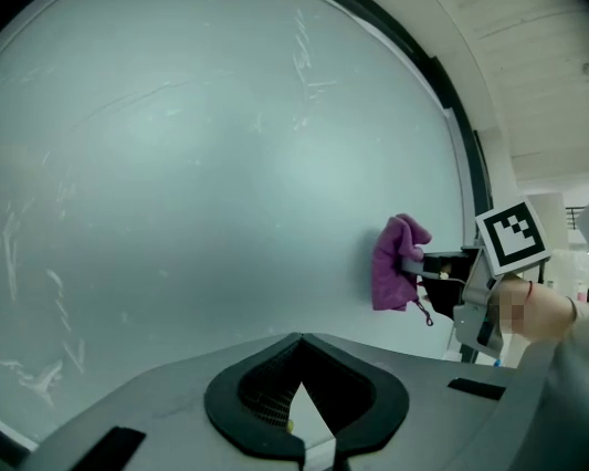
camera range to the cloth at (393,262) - 8 inches.
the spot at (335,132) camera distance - 9 inches.
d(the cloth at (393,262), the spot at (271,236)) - 7 inches.
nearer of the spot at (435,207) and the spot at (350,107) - The spot at (350,107).
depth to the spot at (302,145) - 7 inches.
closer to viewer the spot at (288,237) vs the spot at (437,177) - The spot at (288,237).
